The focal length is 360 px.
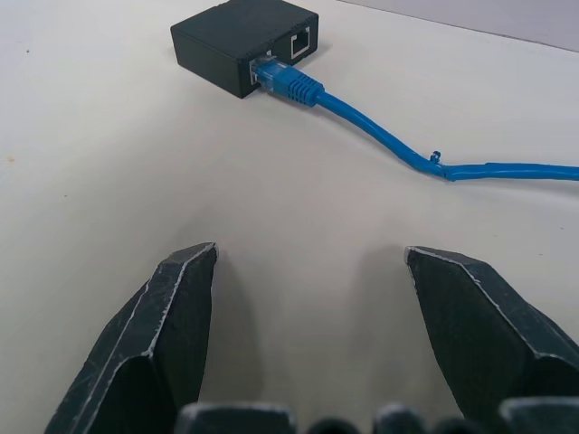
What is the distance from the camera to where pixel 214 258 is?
108 millimetres

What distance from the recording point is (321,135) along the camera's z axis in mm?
148

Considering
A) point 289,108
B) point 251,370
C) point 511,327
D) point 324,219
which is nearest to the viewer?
point 511,327

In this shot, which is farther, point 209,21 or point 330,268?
point 209,21

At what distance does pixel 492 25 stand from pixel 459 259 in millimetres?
189

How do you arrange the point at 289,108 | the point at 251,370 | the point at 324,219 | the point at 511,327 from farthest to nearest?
1. the point at 289,108
2. the point at 324,219
3. the point at 251,370
4. the point at 511,327

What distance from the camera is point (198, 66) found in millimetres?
168

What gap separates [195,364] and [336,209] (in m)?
0.070

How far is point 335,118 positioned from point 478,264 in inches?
3.84

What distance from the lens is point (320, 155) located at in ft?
0.462

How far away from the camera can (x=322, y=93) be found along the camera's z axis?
0.481 ft

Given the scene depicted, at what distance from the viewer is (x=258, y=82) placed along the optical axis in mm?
164

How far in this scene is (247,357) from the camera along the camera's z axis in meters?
0.092

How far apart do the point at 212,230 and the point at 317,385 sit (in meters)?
0.058

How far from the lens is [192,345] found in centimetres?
7.4

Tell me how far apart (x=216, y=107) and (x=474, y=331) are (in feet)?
0.442

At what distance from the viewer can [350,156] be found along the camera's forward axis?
140 millimetres

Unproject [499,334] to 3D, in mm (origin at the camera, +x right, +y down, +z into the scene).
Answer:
(38, 21, 63)

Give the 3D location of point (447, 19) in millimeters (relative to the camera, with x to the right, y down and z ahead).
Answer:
(96, -117, 210)

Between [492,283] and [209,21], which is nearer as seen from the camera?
[492,283]

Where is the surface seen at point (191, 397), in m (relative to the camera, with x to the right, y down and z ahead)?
(-0.019, 0.036, 0.070)

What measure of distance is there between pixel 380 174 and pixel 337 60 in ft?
0.281
